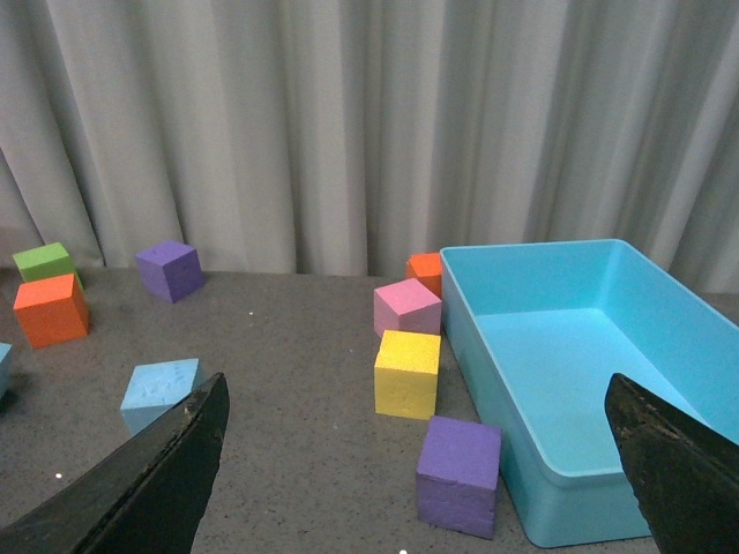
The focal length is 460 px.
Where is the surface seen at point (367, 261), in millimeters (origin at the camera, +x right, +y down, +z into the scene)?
(-4, -34, 745)

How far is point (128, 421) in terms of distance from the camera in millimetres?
396

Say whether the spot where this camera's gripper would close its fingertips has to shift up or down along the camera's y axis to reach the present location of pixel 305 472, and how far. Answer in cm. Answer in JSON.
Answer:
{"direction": "down", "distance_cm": 14.4}

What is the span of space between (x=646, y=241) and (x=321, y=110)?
0.513 metres

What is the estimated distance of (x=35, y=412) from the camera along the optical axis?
0.464 metres

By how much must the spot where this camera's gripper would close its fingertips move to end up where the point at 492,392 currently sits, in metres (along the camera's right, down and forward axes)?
(0.098, 0.073, 0.297)

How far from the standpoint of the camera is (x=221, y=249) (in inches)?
28.11

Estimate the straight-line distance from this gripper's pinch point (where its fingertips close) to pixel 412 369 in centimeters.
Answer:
32.7

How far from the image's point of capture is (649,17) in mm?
522

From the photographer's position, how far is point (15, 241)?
2.303ft

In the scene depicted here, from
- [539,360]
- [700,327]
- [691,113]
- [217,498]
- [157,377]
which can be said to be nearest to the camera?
[217,498]

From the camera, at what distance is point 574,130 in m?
0.642

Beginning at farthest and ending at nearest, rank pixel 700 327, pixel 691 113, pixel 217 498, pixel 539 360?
pixel 691 113 > pixel 539 360 > pixel 700 327 > pixel 217 498

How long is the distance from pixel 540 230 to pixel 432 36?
0.331 metres

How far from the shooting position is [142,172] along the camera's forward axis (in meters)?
0.627

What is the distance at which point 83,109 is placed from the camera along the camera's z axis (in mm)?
575

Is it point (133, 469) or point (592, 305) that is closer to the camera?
point (133, 469)

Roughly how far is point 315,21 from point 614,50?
14.65 inches

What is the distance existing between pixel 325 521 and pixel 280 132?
0.476m

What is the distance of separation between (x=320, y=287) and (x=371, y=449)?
0.987 ft

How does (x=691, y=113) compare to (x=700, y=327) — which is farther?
(x=691, y=113)

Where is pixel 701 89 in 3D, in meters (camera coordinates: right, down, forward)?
(0.416, -0.243, 0.572)

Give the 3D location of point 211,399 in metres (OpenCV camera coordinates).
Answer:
(-0.031, 0.023, 0.089)

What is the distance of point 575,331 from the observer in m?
0.573

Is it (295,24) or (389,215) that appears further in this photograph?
(389,215)

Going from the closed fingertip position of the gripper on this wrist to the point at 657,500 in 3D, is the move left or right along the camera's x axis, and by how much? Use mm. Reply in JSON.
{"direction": "right", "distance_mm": 45}

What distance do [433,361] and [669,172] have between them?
468mm
